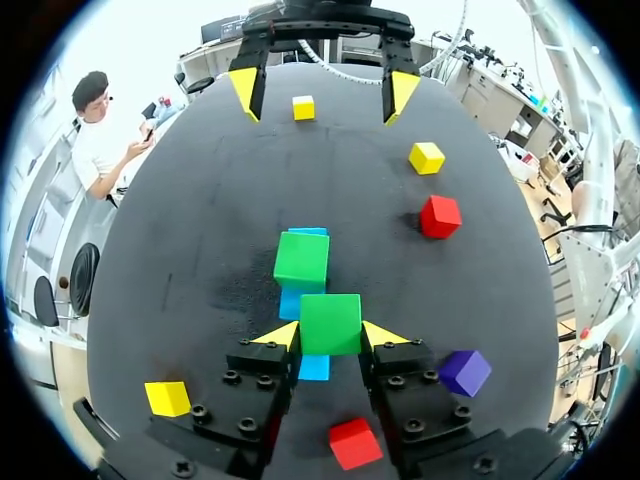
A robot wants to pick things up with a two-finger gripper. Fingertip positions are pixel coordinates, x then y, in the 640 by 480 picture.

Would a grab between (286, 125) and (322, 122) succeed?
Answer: No

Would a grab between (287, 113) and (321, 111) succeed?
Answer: Yes

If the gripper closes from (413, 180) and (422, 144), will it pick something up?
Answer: Yes

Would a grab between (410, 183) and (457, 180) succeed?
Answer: No

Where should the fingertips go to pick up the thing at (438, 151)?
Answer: [[402, 146], [438, 183]]

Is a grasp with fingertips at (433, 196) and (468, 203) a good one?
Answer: No

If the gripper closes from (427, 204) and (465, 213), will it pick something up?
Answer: No

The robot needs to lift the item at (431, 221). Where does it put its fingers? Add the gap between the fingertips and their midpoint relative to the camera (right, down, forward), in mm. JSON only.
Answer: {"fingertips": [[408, 226], [462, 227]], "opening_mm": 68, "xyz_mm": [111, -19, 196]}

